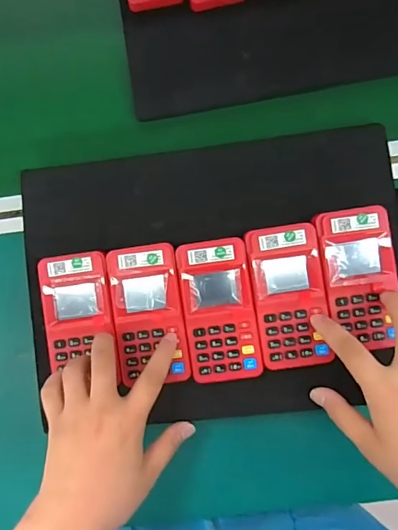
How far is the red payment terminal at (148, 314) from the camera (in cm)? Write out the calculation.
Endpoints: (150, 244), (168, 383)
True size ≈ 12.4 cm
Apparent size = √((168 - 150)² + (383 - 244)²) = 140 px
Focal length ≈ 430 px
Depth = focal length · true size / apparent size = 430 · 12.4 / 140 = 38.1 cm
